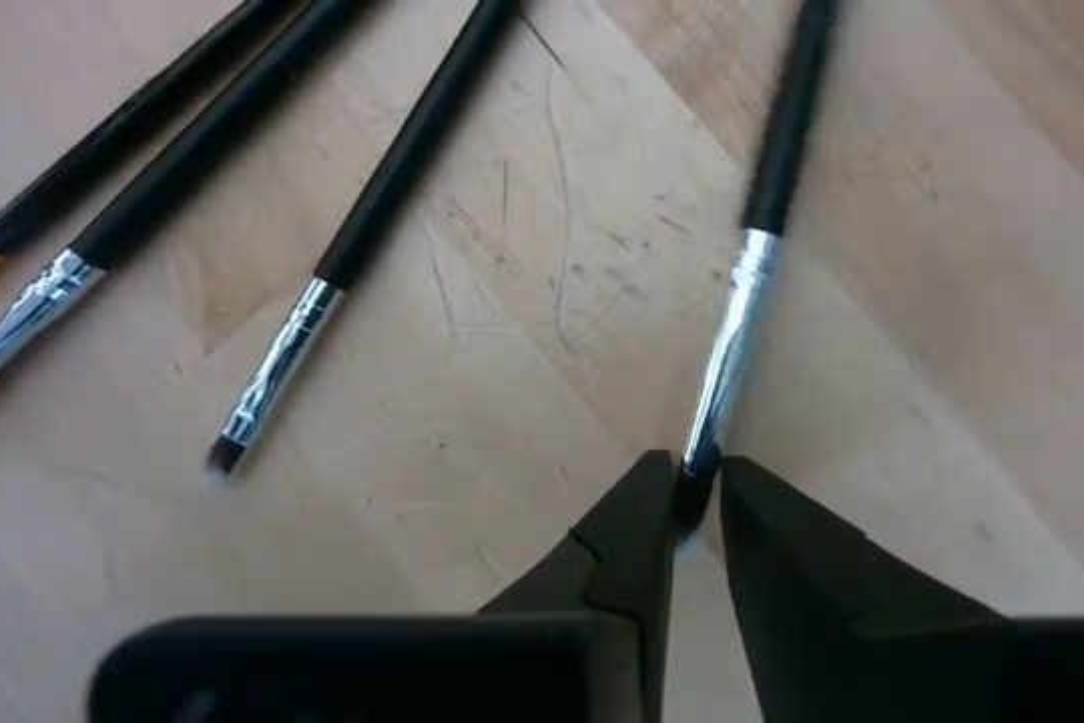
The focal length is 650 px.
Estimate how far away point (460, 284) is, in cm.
11.2
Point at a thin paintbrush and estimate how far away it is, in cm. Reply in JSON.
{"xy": [362, 233], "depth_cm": 10.8}
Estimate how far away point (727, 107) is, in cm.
11.3
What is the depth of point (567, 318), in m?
0.11
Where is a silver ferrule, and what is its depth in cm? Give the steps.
Position in the image: (318, 300)
Opposite edges: (234, 440), (328, 283)
Apparent size = sqrt((328 - 234)**2 + (440 - 283)**2) = 183 px
Actual size ~ 3.1 cm
Depth = focal length * actual size / apparent size = 650 * 3.1 / 183 = 11.0 cm
